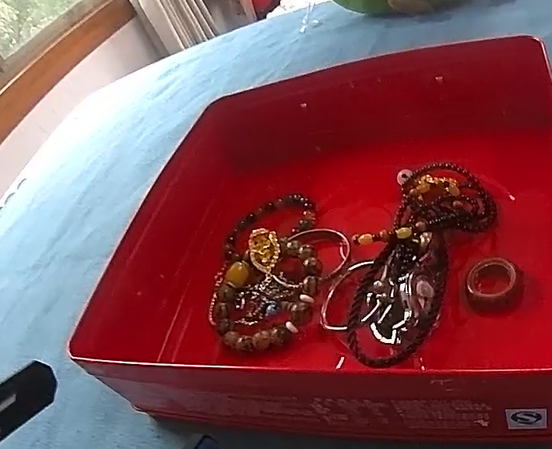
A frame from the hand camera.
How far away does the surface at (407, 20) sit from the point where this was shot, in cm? 49.9cm
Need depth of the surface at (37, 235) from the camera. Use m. 0.565m
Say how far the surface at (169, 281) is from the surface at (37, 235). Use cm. 34.4cm
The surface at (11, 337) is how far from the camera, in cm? 43.0cm
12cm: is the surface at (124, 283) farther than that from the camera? yep
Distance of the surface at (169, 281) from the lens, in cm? 31.9cm
